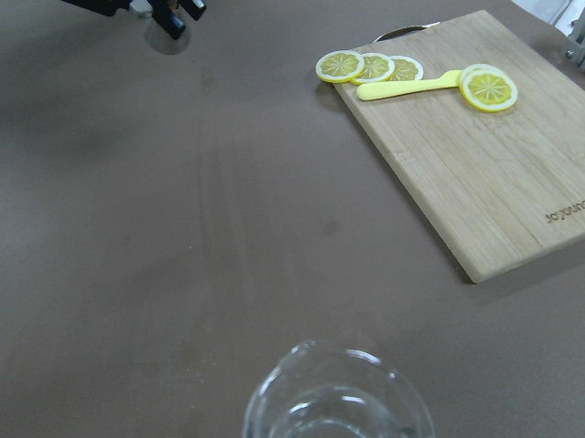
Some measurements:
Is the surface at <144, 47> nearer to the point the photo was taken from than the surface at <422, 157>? no
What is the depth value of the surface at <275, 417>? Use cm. About 31.6 cm.
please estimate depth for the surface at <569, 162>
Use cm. 41.1 cm.
